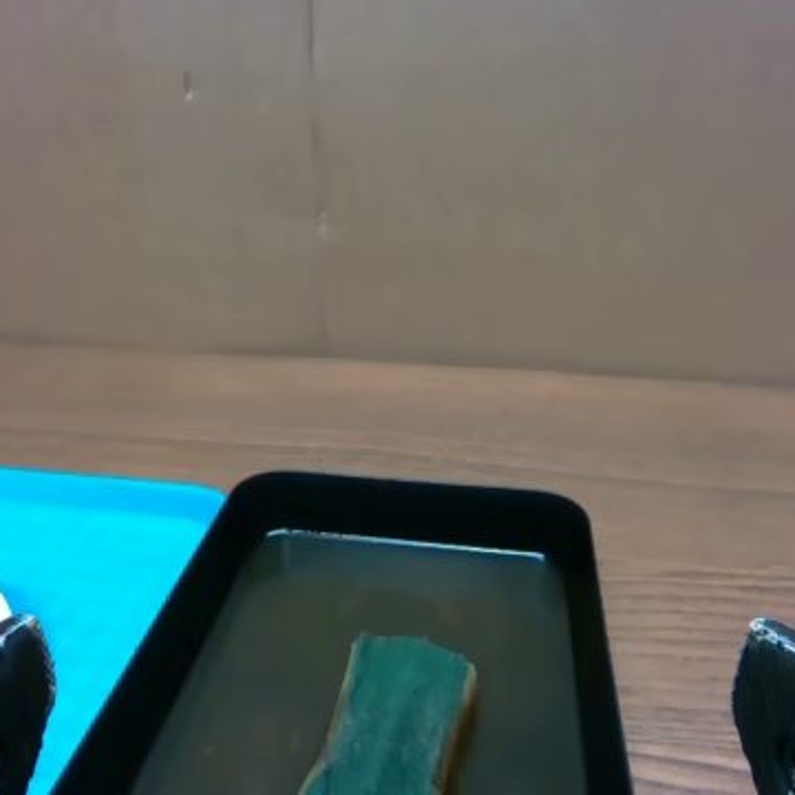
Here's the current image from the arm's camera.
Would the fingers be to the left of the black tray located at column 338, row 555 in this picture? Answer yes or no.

No

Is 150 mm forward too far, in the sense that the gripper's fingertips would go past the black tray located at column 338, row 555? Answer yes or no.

No

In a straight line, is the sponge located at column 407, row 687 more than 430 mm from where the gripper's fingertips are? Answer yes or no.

No

